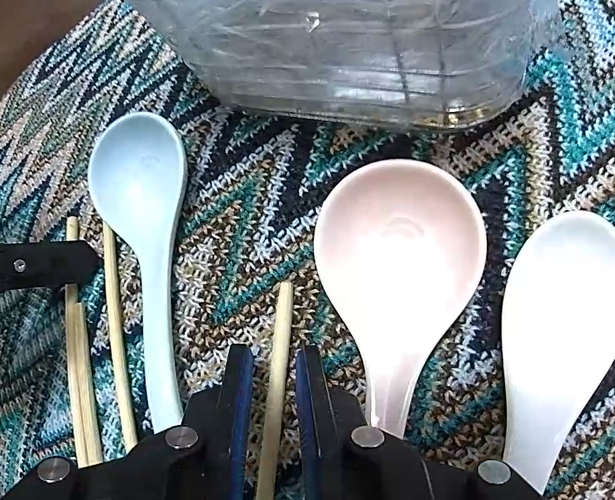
The point at 3,166 sits 223 millimeters from the camera.
The camera is separated from the point at 580,468 by 93 millimeters.
The distance separating the point at 580,468 and the point at 3,166 is roughly 342 millimeters.
From where the picture was taken, the point at 190,468 is about 70 millimeters away.
Weighing the point at 53,96 against the point at 292,107 for camera distance, the nearer is the point at 292,107.
Relative to the camera, the point at 465,266 sits at a depth of 109 millimeters.
